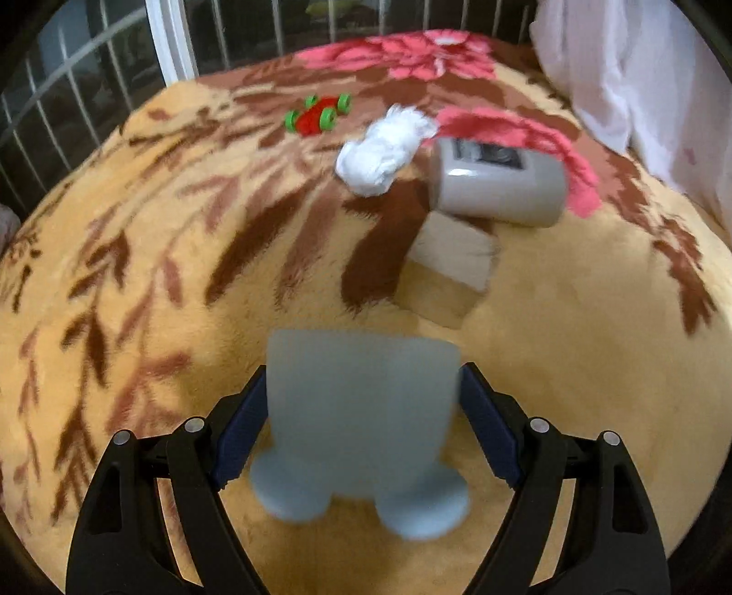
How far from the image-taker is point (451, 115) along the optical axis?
0.745 ft

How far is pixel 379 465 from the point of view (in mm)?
80

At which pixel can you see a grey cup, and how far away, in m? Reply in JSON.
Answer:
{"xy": [499, 183], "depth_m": 0.128}

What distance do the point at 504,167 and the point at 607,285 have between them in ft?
0.352

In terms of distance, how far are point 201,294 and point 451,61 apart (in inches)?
18.54

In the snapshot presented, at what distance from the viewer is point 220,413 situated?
7.7 cm

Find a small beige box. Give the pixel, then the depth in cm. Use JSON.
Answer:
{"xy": [451, 270], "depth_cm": 10.8}

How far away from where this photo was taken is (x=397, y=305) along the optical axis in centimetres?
13.4

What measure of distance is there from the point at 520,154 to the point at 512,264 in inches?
2.52

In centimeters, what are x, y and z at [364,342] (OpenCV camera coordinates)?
(-0.1, 1.4, 8.7)

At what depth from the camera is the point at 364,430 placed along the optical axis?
8.1 cm

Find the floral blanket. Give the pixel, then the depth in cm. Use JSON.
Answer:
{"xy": [137, 275], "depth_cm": 13.2}

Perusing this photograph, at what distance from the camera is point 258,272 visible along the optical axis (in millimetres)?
139

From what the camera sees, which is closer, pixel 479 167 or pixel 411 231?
pixel 479 167

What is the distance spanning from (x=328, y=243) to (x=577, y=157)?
28.9 cm

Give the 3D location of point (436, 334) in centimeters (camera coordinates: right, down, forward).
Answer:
(3.2, 1.7, 12.7)

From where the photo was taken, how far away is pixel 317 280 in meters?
0.139

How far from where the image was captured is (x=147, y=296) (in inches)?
4.98

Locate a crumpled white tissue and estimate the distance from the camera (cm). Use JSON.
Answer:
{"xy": [380, 151], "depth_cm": 13.7}

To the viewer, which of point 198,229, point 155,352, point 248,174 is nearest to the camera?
point 155,352

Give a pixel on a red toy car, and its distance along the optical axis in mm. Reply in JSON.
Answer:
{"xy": [318, 115], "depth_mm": 190}

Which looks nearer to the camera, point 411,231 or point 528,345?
point 528,345
